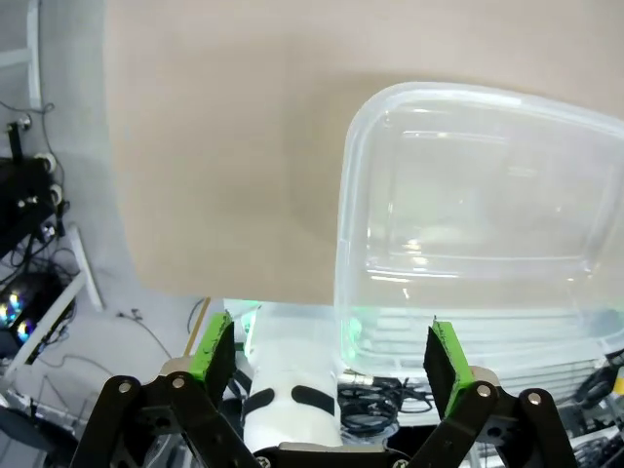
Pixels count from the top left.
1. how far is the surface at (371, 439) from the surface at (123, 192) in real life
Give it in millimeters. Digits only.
645
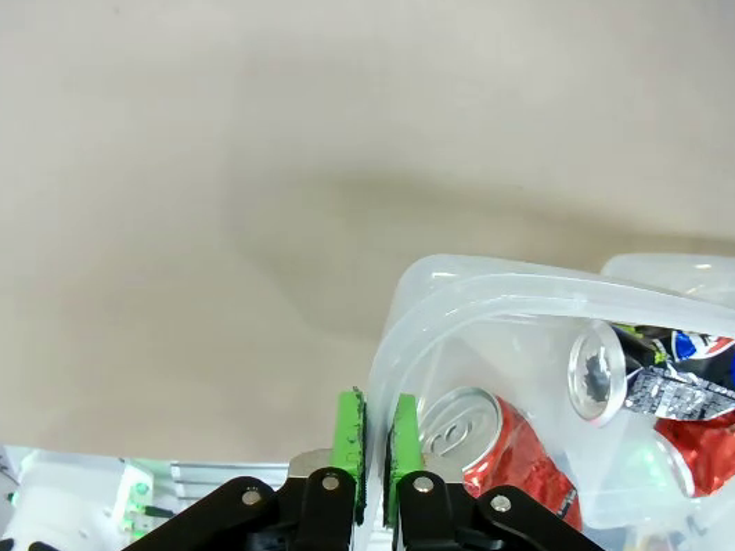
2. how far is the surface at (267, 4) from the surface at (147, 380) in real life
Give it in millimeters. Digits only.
269
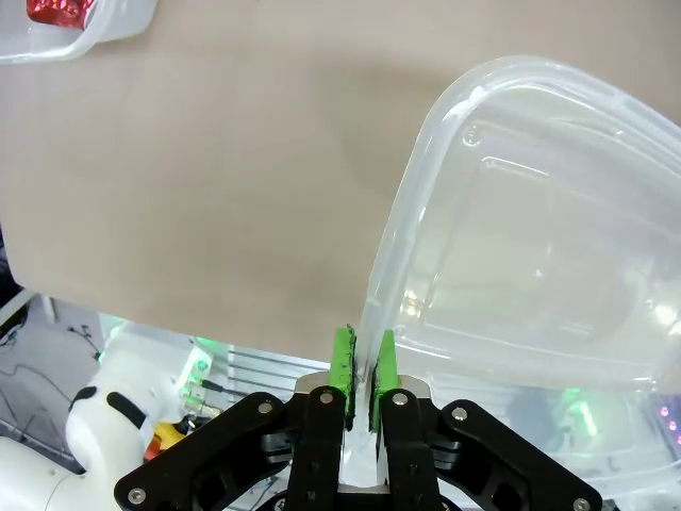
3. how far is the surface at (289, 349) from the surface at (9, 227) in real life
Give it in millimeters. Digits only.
386
